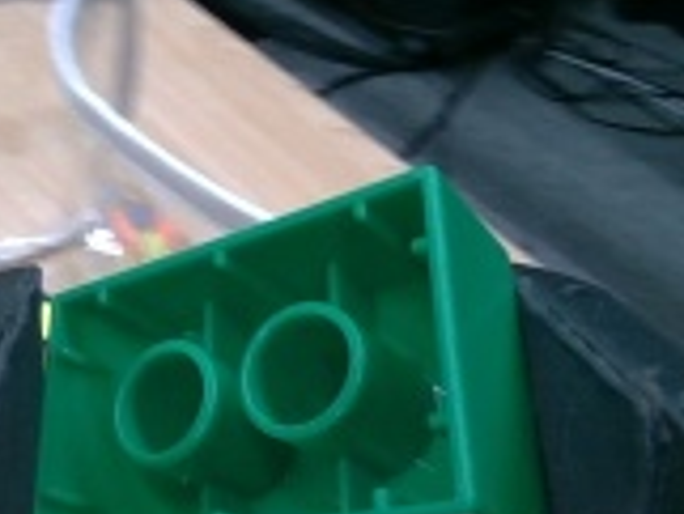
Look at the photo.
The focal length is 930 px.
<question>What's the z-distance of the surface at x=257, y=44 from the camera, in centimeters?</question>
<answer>180.2 cm</answer>
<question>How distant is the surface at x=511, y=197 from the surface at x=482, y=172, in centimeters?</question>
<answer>7.3 cm</answer>
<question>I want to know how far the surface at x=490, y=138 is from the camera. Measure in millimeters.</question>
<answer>1776 mm</answer>
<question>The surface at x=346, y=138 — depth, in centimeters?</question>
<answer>54.1 cm</answer>
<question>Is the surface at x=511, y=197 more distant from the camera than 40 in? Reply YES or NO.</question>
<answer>YES</answer>
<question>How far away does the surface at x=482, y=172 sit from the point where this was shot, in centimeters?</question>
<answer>169.2 cm</answer>
